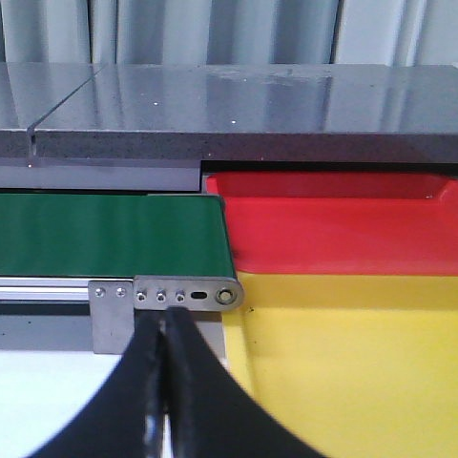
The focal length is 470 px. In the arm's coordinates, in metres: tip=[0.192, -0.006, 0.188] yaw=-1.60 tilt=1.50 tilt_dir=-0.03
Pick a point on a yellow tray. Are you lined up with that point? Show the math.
Yellow tray: at (354, 373)
Going straight down, the gripper lands: below the image
Error right in the image ≈ 0.129 m
Error up in the image ≈ 0.176 m
Image right, in the arm's axes = (cos(yaw), sin(yaw)) = (cos(-1.60), sin(-1.60)) = (-0.029, -1.000)
Image up, in the arm's axes = (-sin(yaw), cos(yaw)) = (1.000, -0.029)
Move = error right × image right + error up × image up = 0.129 × (-0.029, -1.000) + 0.176 × (1.000, -0.029) = (0.172, -0.134) m
Goal = tip + move = (0.192, -0.006) + (0.172, -0.134) = (0.364, -0.140) m
Distance to move = √(0.172² + (-0.134)²) = 0.218 m
Lined up (within 0.02 m)? 0.218 ≥ 0.02, so no
